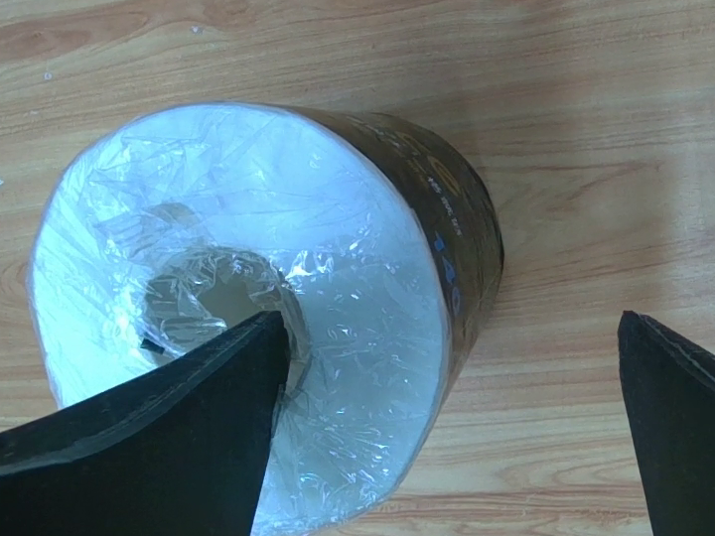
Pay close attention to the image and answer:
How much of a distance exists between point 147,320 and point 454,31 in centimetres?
14.1

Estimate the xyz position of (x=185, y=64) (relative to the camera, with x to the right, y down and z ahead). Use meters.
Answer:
(-0.064, -0.078, 0.254)

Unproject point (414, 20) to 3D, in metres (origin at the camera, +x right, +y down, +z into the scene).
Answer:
(0.020, -0.086, 0.220)

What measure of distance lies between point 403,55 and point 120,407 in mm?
167

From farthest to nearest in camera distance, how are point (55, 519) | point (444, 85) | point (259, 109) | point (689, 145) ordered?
point (444, 85) → point (689, 145) → point (259, 109) → point (55, 519)

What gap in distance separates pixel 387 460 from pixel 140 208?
0.07 metres

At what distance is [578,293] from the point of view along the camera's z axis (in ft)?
0.71

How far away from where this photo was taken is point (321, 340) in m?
0.14

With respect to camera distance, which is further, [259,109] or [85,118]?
[85,118]

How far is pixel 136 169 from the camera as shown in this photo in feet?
0.46

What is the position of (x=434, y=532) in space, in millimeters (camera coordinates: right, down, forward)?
(31, 105, 255)

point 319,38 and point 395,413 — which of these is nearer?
point 395,413

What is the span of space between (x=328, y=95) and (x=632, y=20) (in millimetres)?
109

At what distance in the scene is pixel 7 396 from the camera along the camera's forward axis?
31.5 centimetres

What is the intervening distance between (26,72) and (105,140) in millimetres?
165

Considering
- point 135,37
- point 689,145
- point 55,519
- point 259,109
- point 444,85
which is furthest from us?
point 135,37

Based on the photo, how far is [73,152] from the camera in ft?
0.91

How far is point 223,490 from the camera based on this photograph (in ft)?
0.38

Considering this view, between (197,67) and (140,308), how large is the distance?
0.14 meters

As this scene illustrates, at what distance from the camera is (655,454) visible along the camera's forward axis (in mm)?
113

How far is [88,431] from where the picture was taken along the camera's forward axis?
86 mm

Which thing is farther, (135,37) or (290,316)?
(135,37)

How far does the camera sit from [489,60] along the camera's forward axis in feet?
0.70
